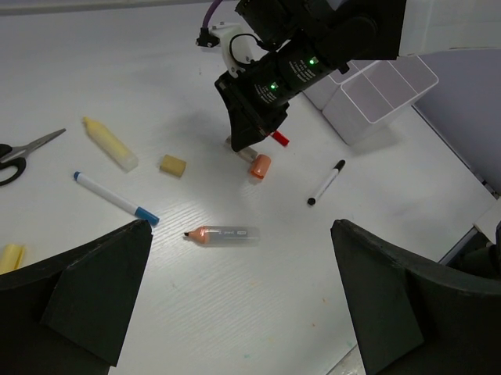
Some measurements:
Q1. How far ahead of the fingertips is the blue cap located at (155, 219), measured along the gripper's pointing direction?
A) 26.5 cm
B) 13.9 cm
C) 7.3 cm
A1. B

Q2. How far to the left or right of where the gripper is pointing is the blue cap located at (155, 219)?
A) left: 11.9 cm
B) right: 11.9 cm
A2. A

